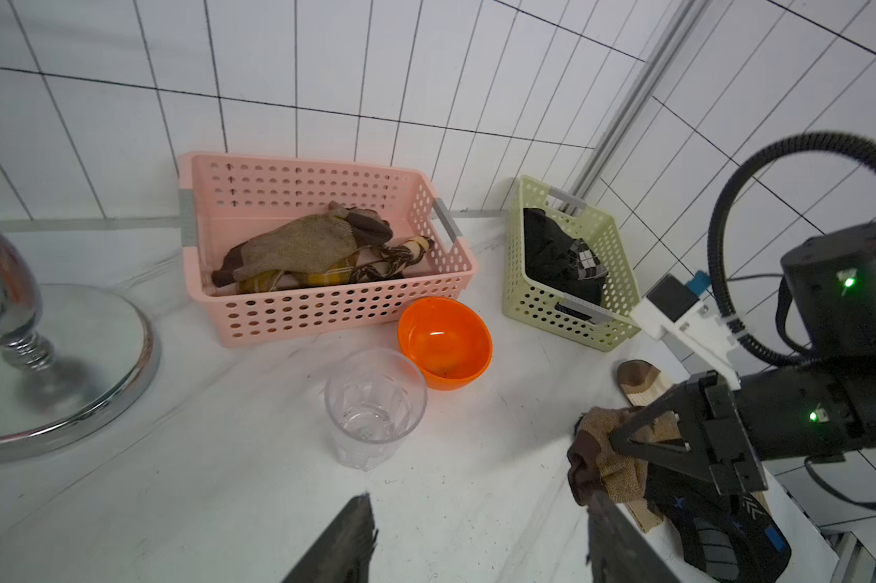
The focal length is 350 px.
From the image, the width of the pink basket located at (241, 195) is estimated at 295 millimetres.
Relative to the camera, the green basket located at (597, 326) sits at a depth of 520 millimetres.
